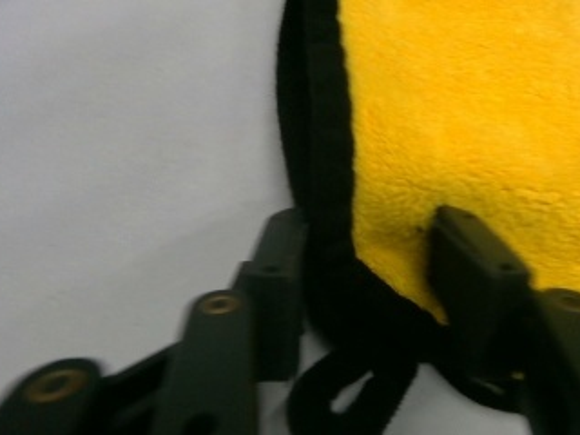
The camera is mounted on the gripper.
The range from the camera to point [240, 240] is 0.109 m.
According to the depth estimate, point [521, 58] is 0.122 m from the camera.
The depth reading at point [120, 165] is 0.113 m.
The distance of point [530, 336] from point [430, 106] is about 0.061 m.
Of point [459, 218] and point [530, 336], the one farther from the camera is point [459, 218].
